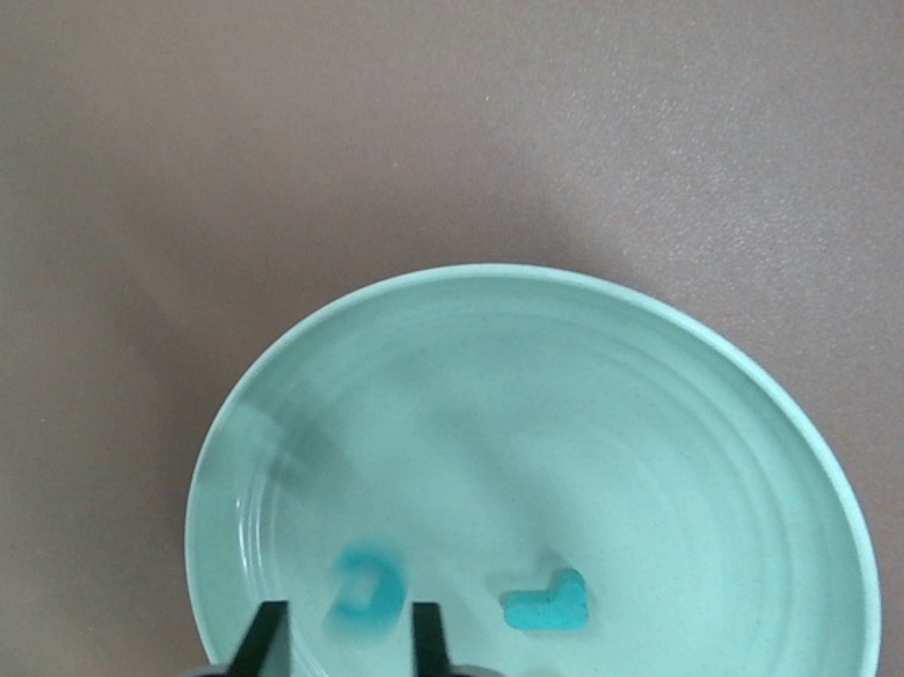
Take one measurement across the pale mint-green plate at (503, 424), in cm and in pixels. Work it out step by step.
Actual size ≈ 19.1 cm
Opposite edges: (188, 523), (862, 523)
Size in pixels = 862 − 188 = 674 px
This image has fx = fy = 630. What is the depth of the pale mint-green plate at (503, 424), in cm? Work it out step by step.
Depth = focal length × actual size ÷ size in pixels = 630 × 19.1 ÷ 674 = 17.9 cm
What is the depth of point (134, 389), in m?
0.236
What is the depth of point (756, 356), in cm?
17.5
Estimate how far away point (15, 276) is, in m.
0.241
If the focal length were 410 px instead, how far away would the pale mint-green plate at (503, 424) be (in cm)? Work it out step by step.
Depth = focal length × actual size ÷ size in pixels = 410 × 19.1 ÷ 674 = 11.6 cm
